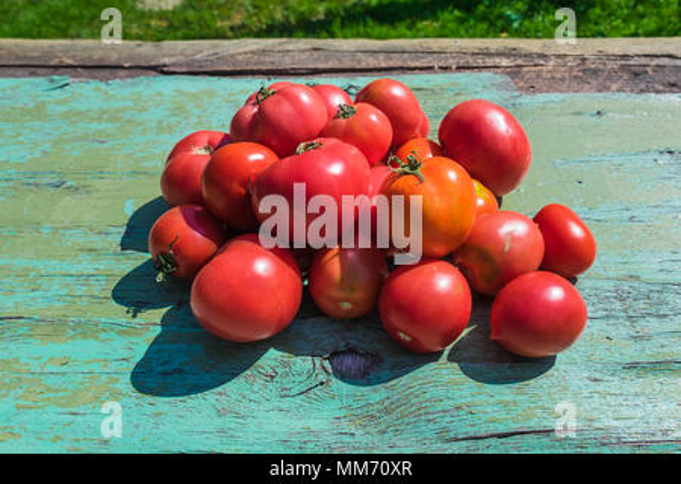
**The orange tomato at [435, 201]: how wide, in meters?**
0.065 meters

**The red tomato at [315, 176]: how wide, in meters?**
0.080 meters

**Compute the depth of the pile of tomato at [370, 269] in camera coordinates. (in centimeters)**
60.0 centimeters

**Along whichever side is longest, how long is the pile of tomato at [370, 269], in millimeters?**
300 millimeters

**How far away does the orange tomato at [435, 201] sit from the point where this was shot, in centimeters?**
57.2 centimeters

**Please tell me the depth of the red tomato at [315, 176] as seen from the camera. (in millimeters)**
578 millimeters

